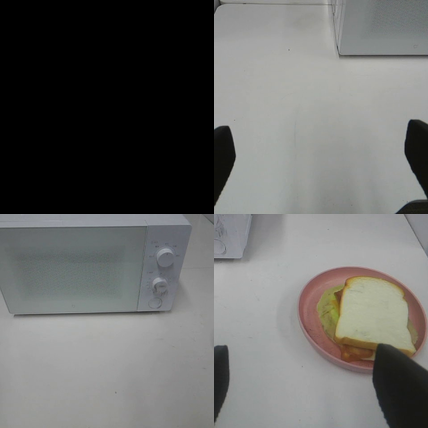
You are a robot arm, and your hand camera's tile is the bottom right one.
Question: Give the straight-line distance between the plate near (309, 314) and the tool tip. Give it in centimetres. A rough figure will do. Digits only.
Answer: 31

